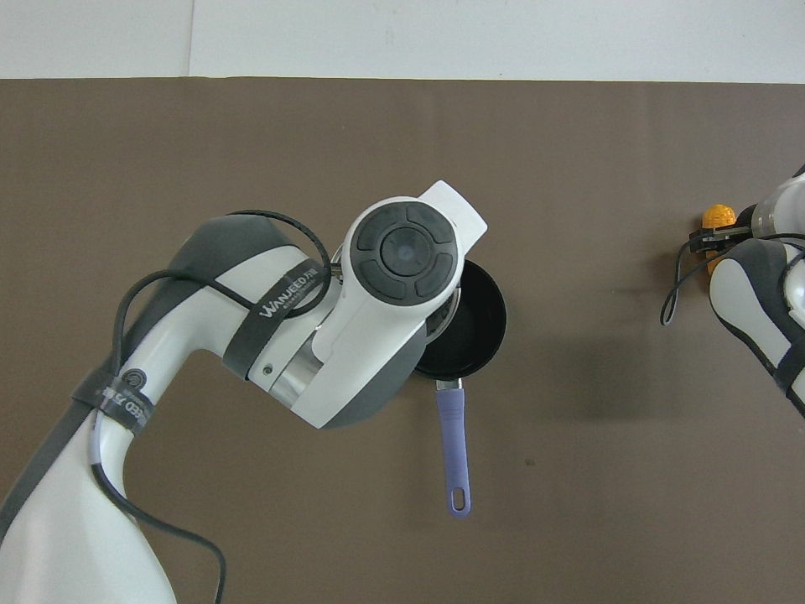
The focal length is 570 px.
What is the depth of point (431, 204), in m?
0.900
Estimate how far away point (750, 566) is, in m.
0.833
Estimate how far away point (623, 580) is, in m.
0.827
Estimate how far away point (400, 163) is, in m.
0.916
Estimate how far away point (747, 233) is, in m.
0.727
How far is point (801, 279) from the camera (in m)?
0.555
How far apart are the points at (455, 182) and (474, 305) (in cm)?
57.4
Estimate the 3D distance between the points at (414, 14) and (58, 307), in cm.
72.8
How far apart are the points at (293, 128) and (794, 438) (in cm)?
90.5
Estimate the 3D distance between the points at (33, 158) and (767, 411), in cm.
119.8
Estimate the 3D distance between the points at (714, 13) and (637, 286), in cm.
49.2
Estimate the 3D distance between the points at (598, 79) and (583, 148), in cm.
12.0
